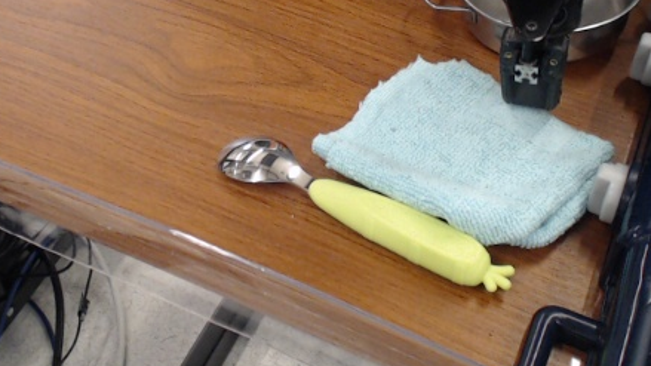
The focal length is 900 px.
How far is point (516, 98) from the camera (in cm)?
44.3
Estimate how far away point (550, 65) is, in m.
0.408
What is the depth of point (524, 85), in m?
0.435
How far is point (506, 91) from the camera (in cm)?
43.3
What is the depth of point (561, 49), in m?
0.401
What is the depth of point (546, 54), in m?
0.404
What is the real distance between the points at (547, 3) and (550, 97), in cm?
4.9
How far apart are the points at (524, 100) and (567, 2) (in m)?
0.061
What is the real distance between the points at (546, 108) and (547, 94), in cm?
0.7
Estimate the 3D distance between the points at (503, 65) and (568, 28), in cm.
7.7
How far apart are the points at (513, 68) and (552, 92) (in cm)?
2.2
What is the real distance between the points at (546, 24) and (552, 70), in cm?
2.8
